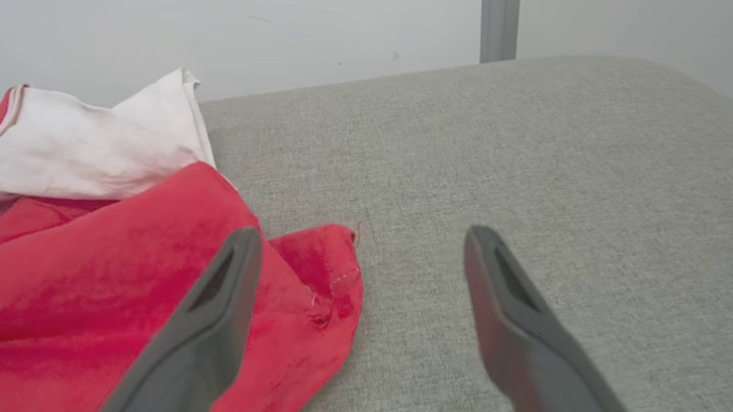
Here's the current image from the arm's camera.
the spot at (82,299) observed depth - 18.6 cm
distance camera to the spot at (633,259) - 22.4 cm
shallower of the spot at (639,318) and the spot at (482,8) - The spot at (639,318)
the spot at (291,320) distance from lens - 18.8 cm
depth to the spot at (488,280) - 9.1 cm
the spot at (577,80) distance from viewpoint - 38.4 cm
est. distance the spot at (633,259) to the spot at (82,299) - 22.5 cm
